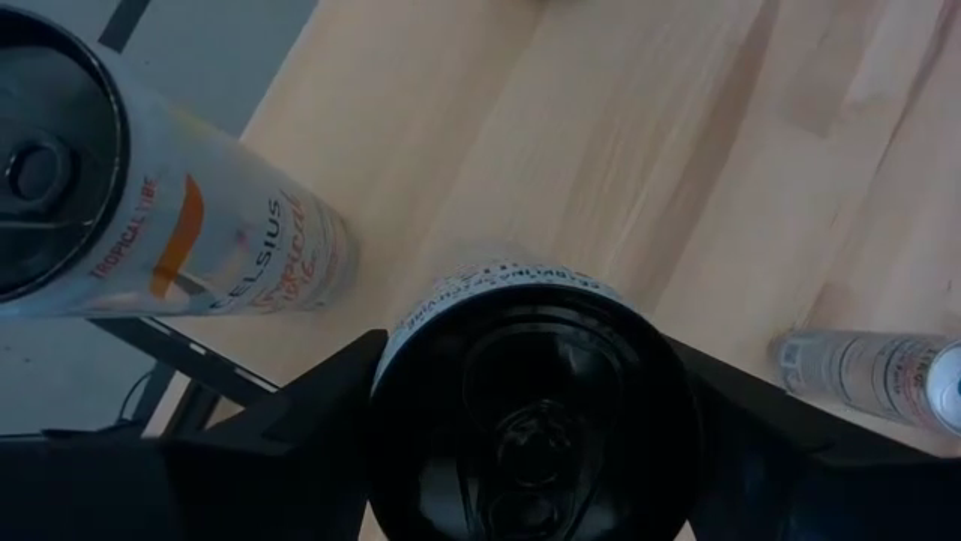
Estimate how far from the lens the dark-topped can at pixel <529, 404> is. In centimetres, please. Number only.
=> 7.7
